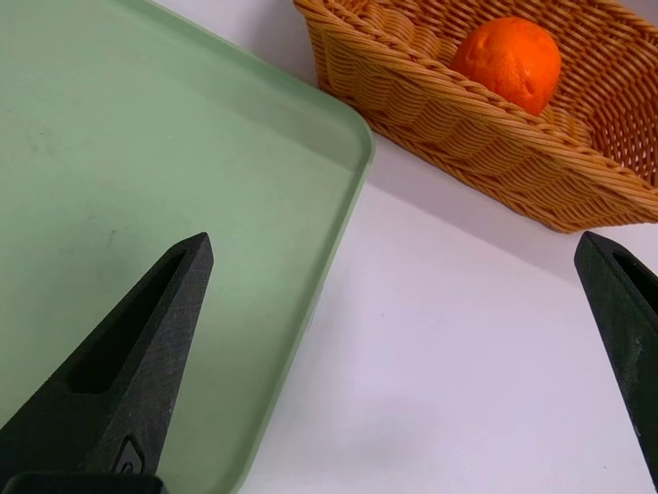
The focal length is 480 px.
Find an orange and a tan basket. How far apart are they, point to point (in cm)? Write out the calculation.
Orange: at (509, 52), depth ≈ 30.1 cm
Tan basket: at (597, 164), depth ≈ 26.8 cm
Offset in the image plane ≈ 8.7 cm
Depth offset = 30.1 − 26.8 = 3.3 cm
Total distance = √(offset in the image plane² + depth offset²) = √(8.7² + 3.3²) = 9.3 cm
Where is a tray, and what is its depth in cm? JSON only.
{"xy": [90, 135], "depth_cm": 26.2}
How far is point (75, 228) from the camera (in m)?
0.238
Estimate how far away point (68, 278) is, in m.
0.227
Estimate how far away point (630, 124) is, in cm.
38.3
